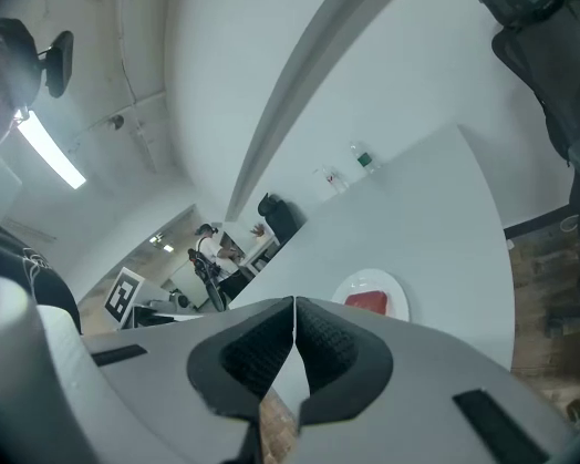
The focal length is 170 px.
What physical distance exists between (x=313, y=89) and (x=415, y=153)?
0.647 m

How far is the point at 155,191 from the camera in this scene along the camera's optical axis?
2480 millimetres

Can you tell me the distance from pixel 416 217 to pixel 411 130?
2.052ft

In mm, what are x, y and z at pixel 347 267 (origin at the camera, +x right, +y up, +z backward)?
(123, -78, -350)

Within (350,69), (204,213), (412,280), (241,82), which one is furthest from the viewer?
(204,213)

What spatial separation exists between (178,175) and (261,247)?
224.3cm

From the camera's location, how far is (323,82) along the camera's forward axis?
2.234 ft

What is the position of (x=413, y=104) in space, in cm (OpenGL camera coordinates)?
(54.2, 55.2, -50.7)

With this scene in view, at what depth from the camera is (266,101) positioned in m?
0.810

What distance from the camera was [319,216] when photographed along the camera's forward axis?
970 mm

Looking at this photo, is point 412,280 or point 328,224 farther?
point 328,224

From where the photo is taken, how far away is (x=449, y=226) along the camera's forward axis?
0.197m

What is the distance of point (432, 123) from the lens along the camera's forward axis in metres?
0.507

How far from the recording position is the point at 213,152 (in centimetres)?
157.0

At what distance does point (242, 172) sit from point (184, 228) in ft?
14.300

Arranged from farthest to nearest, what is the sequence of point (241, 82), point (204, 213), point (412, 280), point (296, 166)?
point (204, 213), point (296, 166), point (241, 82), point (412, 280)

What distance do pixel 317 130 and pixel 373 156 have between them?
380 mm

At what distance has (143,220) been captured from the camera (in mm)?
2301

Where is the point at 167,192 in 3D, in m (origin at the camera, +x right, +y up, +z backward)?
(-2.182, 0.667, -2.575)

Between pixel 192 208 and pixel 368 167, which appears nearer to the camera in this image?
pixel 368 167

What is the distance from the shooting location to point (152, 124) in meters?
1.668

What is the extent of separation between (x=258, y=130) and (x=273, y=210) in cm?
80.8
